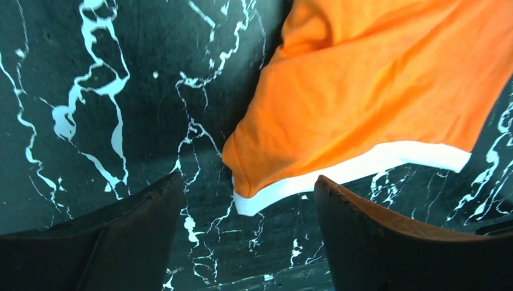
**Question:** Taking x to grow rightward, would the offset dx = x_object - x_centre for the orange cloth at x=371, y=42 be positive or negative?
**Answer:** Positive

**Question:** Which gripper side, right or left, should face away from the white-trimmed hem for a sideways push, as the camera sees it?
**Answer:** Left

